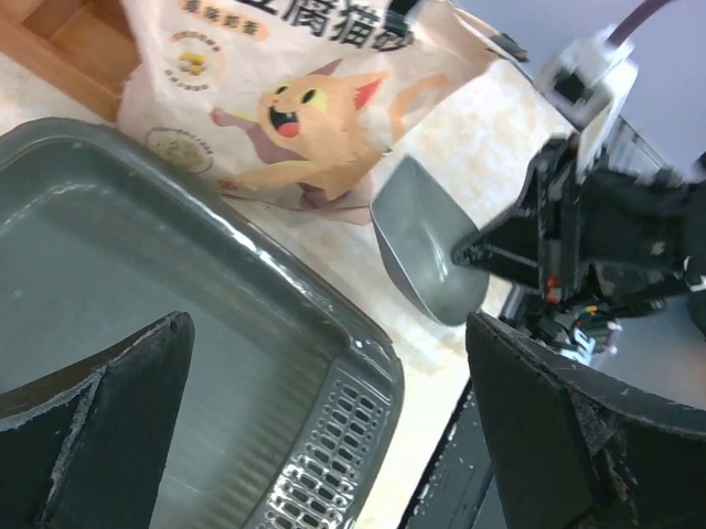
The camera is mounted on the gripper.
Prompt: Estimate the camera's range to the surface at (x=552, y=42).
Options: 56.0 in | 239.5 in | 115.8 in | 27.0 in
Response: 27.0 in

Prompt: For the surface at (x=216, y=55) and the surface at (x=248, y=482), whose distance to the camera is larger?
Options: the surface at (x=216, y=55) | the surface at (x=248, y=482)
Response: the surface at (x=248, y=482)

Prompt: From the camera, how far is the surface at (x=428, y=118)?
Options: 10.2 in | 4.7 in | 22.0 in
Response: 22.0 in

